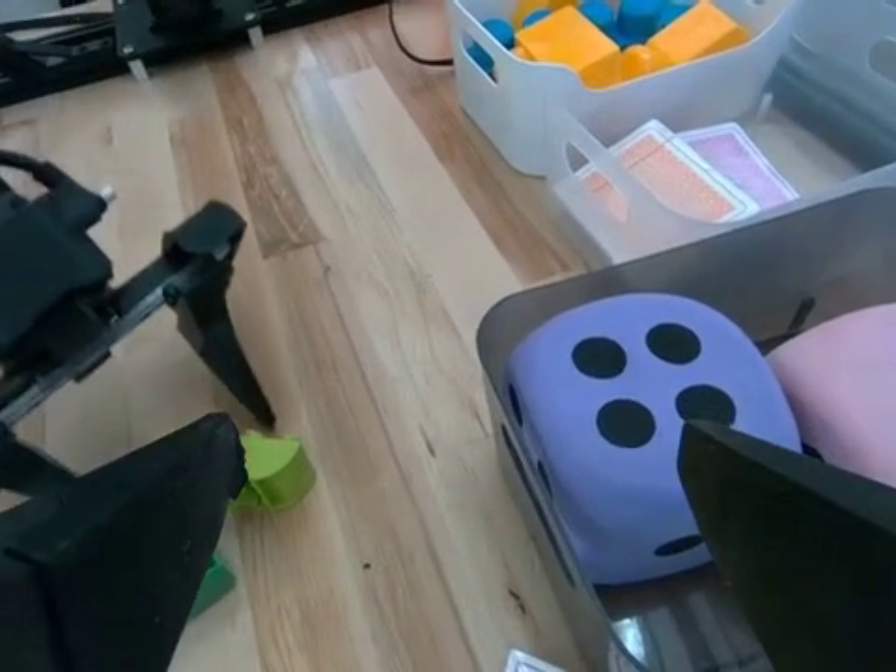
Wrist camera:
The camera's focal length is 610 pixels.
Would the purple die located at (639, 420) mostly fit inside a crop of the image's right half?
Yes.
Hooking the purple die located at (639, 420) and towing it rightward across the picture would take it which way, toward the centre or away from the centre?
Away from the centre.
